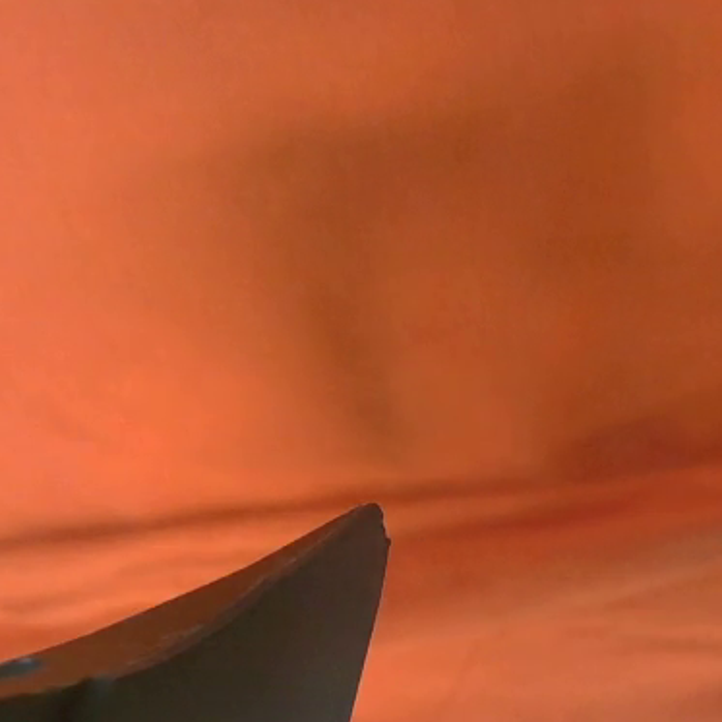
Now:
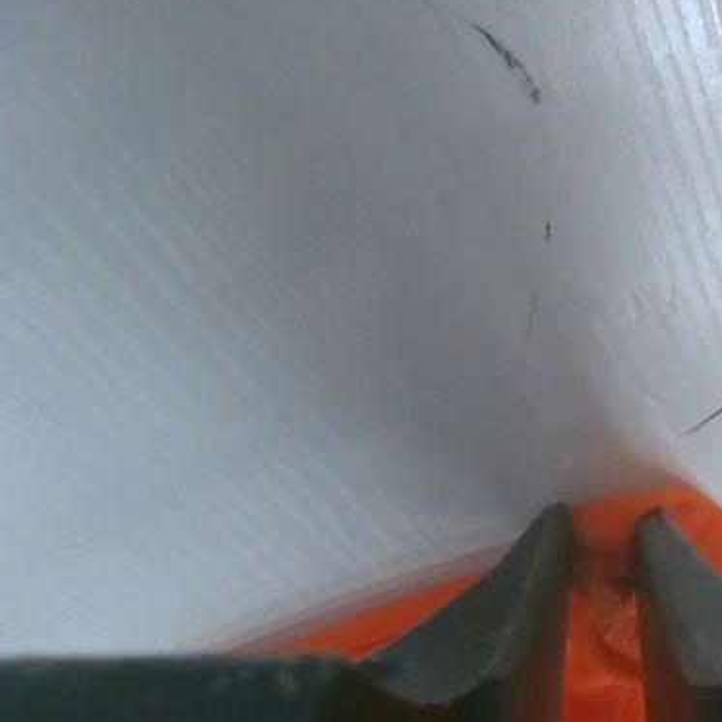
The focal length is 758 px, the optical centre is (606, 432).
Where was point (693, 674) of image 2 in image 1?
on the gripper
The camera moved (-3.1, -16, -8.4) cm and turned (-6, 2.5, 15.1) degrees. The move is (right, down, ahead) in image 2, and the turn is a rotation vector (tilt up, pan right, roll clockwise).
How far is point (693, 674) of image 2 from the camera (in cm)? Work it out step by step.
Same point in image 1: it moves with the camera, so can't triangulate
Depth ≈ 6.8 cm
